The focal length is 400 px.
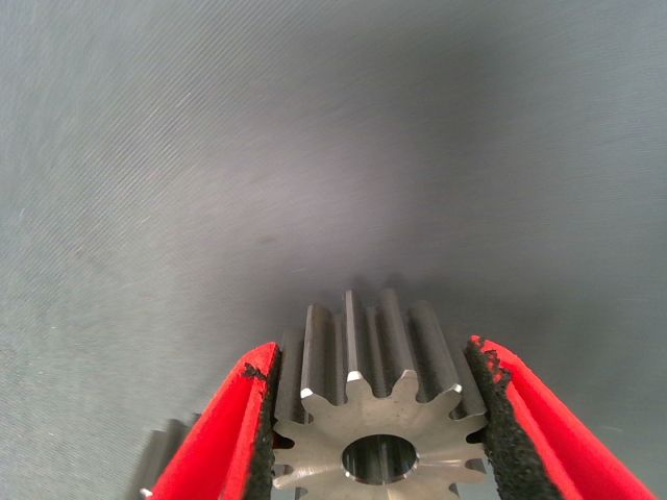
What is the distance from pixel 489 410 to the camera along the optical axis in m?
0.078

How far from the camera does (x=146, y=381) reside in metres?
0.116

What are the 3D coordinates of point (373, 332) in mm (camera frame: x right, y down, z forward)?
(7, 19, 86)

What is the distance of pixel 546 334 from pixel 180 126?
122mm

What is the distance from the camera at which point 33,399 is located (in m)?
0.113

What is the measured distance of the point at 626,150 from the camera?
0.108 meters

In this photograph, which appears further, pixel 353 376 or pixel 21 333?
pixel 21 333

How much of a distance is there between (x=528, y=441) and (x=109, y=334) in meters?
0.104

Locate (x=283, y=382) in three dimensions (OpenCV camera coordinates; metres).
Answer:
(-0.011, 0.028, 0.081)

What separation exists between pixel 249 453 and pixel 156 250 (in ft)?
0.197

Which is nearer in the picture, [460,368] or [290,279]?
[460,368]

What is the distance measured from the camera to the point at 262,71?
0.090 meters

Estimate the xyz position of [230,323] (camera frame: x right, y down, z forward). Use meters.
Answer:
(-0.031, 0.022, 0.113)

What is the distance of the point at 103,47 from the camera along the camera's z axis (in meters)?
0.083

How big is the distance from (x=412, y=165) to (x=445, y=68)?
0.079ft

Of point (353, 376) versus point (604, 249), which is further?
point (604, 249)

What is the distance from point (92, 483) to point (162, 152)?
0.361ft

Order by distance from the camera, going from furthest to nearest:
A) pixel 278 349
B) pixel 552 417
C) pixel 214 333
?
pixel 214 333 → pixel 278 349 → pixel 552 417

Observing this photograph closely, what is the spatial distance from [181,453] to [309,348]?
29 millimetres

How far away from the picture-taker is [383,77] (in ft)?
0.309

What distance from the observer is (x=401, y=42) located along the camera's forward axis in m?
0.092

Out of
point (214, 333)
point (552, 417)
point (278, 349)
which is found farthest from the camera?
point (214, 333)

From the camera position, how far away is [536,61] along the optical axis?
9.6 centimetres
